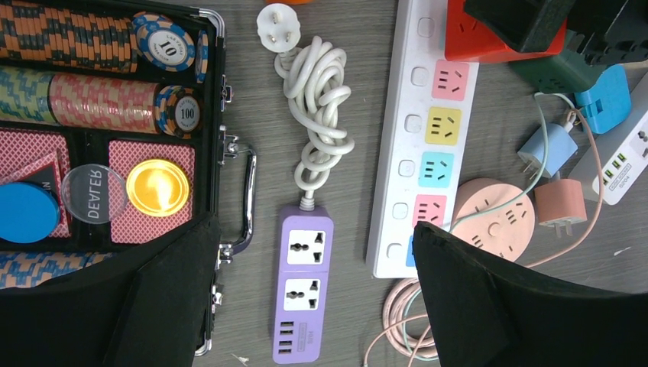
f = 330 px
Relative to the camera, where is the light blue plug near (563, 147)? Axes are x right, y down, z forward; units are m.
(0.255, -0.039, 0.347)
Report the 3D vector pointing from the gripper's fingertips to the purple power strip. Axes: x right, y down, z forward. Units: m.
(-0.022, 0.119, 0.178)
